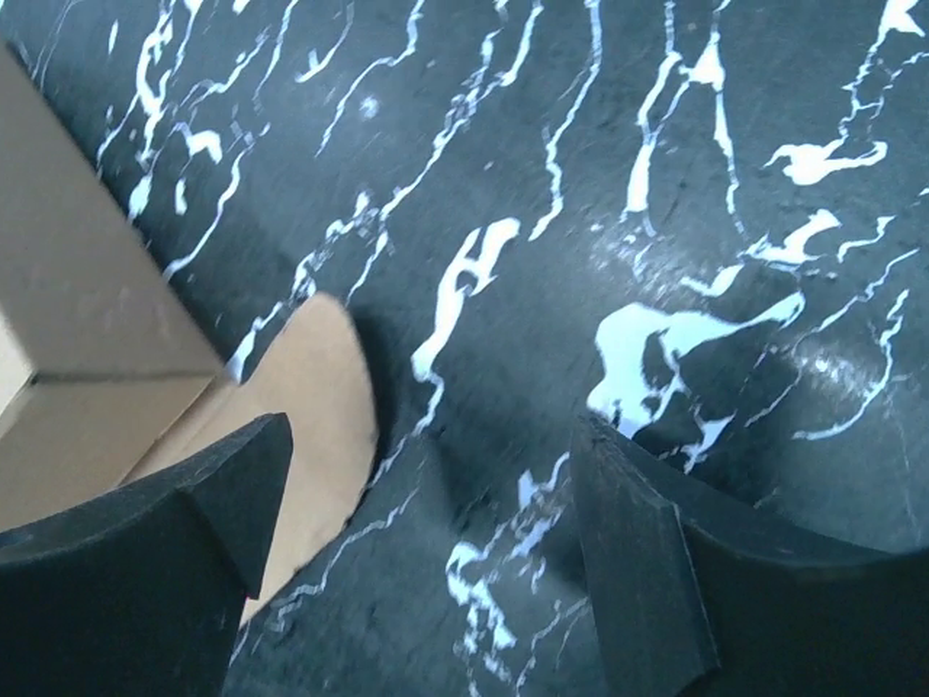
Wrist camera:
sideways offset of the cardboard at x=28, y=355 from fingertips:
10 centimeters to the left
